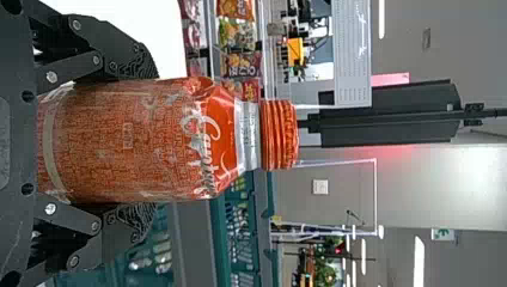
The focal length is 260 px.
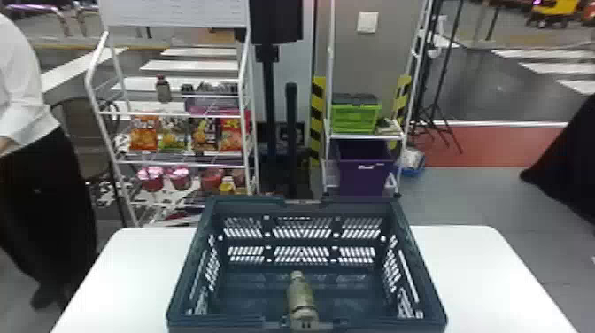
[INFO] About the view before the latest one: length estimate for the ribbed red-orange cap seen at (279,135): 36 millimeters
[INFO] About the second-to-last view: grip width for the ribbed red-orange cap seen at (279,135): 19 millimeters
